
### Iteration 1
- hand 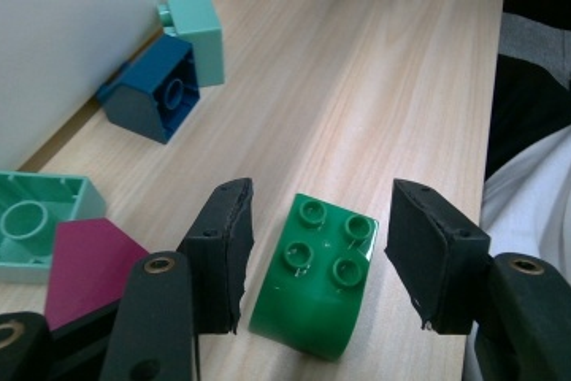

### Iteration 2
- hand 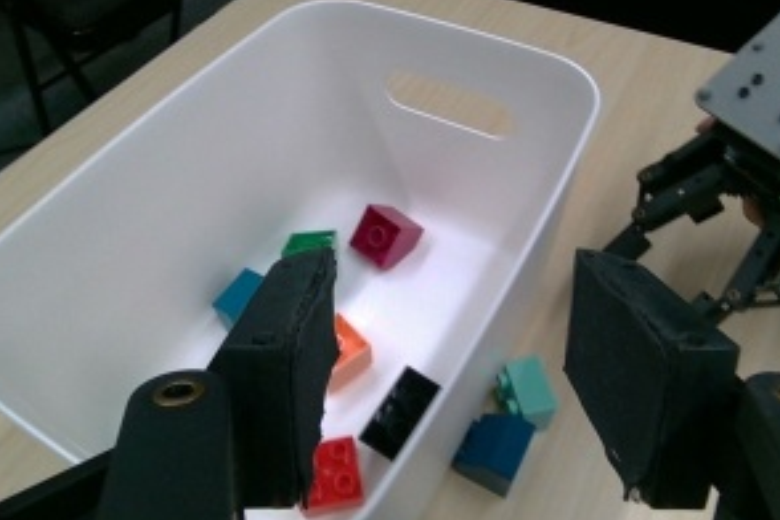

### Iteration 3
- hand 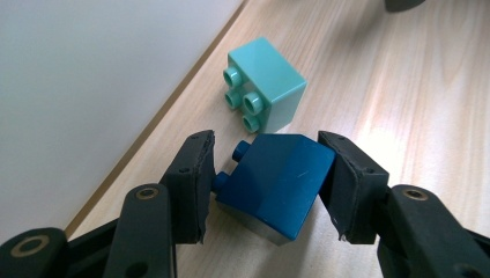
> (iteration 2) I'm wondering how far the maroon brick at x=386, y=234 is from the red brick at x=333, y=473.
15.2 cm
